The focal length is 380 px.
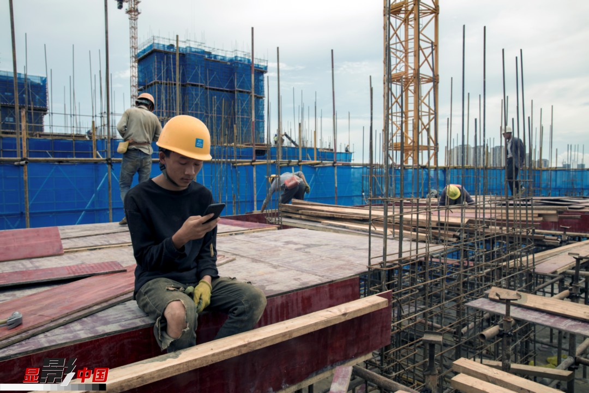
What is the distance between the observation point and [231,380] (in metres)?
2.67

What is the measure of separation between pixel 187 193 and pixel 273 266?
159cm

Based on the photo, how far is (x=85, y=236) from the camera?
5.68 metres

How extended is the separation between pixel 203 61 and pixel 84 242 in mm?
29842

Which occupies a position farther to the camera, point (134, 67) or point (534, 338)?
point (134, 67)

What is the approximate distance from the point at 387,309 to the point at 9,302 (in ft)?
10.2

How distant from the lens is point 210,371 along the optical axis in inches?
100

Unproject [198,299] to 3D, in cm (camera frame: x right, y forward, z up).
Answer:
(-64, 258, -69)

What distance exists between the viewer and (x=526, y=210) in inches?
251

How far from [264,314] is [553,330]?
8.39 metres

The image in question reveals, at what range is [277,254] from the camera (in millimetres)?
4703

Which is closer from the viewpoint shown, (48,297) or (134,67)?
(48,297)

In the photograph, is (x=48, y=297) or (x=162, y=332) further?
(x=48, y=297)

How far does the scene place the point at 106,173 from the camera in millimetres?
11672

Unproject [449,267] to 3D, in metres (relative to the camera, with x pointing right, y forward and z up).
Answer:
(2.70, 6.66, -1.23)

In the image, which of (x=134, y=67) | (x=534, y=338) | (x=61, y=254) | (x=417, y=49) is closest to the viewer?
(x=61, y=254)

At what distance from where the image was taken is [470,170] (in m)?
21.5

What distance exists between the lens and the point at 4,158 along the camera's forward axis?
8961 millimetres

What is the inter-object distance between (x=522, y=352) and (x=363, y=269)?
429 centimetres

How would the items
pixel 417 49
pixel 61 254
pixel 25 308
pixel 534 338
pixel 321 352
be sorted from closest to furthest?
pixel 25 308 < pixel 321 352 < pixel 61 254 < pixel 534 338 < pixel 417 49

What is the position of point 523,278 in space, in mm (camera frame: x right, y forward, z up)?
(3732, 6230, -1336)

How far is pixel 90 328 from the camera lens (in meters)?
2.46

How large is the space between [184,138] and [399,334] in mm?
3277
